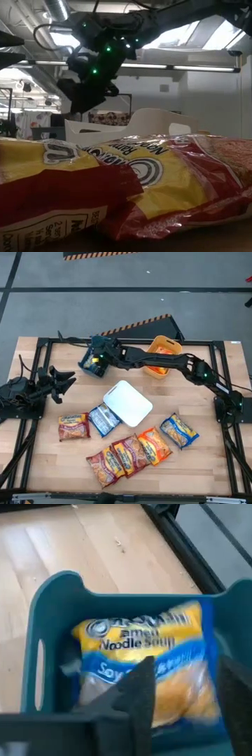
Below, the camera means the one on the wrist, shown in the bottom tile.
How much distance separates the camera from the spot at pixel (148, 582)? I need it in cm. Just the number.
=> 28.8
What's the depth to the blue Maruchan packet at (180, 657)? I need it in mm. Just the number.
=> 203
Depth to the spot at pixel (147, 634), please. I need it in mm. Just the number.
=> 203
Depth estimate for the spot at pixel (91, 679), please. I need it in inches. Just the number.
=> 7.1
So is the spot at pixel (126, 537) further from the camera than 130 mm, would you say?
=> yep
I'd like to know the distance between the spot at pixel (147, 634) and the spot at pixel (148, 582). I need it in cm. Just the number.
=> 10.7
